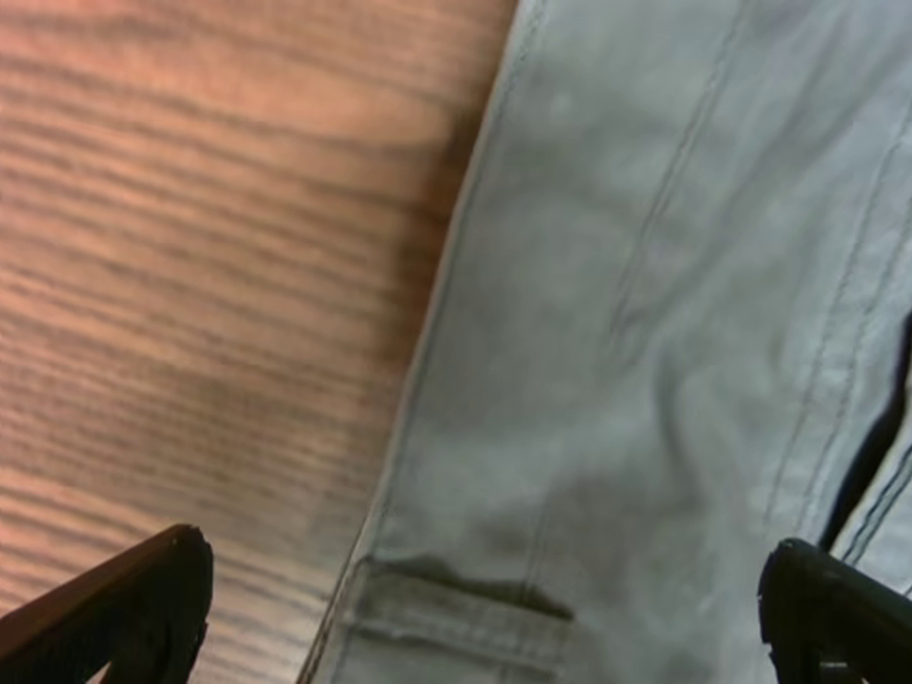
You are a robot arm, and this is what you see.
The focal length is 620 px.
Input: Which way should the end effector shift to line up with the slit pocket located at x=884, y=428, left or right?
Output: right
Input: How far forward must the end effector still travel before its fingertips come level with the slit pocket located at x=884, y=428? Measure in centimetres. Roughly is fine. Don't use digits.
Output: six centimetres
